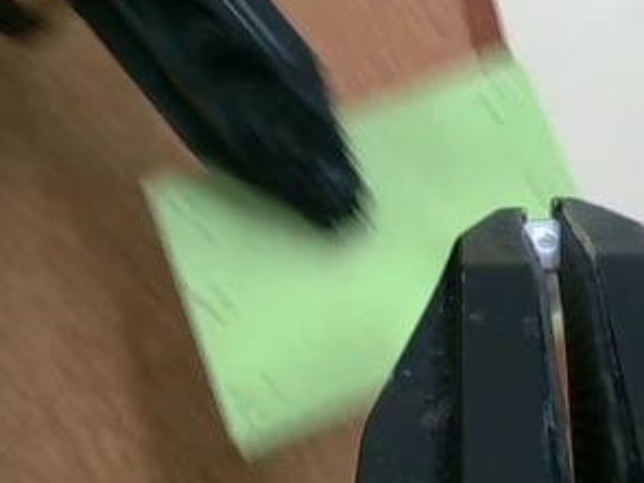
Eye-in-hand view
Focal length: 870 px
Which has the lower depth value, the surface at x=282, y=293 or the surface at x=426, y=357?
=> The surface at x=426, y=357
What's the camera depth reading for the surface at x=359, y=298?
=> Roughly 157 mm
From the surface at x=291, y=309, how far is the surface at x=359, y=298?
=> Roughly 12 mm
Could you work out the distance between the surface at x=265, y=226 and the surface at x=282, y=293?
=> Roughly 13 mm
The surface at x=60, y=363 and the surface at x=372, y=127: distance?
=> Roughly 96 mm
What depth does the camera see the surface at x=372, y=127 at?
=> Roughly 171 mm
